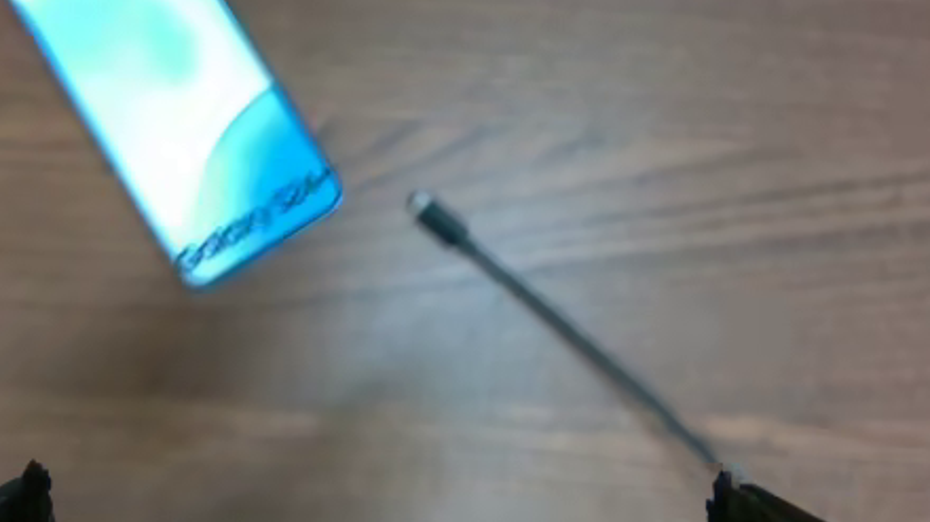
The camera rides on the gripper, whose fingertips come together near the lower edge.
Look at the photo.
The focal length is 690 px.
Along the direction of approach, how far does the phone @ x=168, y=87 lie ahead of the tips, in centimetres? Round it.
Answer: roughly 22 cm
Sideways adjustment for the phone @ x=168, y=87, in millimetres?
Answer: left 90 mm
